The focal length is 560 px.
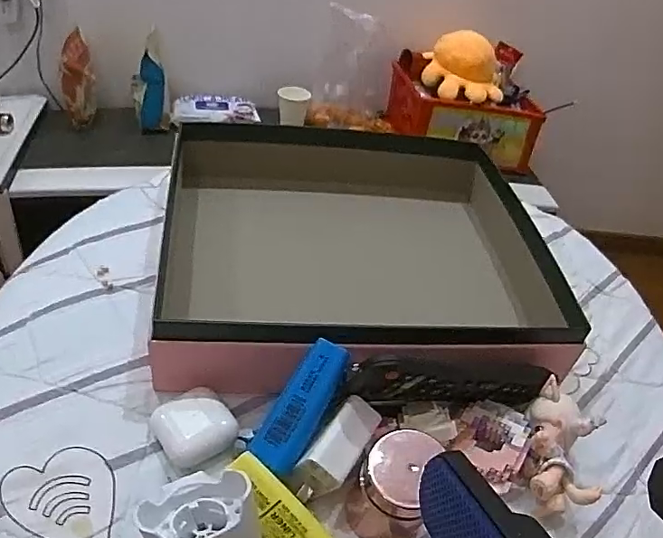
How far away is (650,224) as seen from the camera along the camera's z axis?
5.994ft

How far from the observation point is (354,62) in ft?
3.830

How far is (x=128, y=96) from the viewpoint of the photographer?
48.09 inches

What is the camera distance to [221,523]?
0.811 ft

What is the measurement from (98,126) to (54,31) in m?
0.257

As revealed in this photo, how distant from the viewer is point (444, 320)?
0.406 m

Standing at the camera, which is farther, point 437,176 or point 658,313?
point 658,313

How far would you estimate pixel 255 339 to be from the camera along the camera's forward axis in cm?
30.3

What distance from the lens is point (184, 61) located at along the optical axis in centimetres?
120.2

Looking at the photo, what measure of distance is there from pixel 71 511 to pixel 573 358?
1.080ft

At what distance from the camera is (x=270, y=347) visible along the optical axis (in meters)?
0.306

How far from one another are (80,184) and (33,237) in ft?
0.564

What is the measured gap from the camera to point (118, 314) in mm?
358

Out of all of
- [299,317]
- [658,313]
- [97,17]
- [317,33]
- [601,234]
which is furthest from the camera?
[601,234]

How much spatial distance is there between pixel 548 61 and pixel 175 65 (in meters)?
0.967

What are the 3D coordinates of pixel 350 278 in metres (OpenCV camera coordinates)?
(0.014, 0.007, 0.422)

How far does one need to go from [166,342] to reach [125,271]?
0.119m

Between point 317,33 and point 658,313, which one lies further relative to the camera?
point 658,313

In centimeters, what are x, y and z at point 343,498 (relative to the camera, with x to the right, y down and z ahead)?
(1.1, 12.6, 29.3)

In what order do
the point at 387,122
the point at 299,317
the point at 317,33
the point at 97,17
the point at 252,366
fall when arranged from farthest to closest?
the point at 387,122 → the point at 317,33 → the point at 97,17 → the point at 299,317 → the point at 252,366

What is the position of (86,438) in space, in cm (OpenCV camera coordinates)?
(-13.5, 9.7, 28.2)

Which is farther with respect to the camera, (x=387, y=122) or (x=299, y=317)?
(x=387, y=122)

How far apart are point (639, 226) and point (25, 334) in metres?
2.018
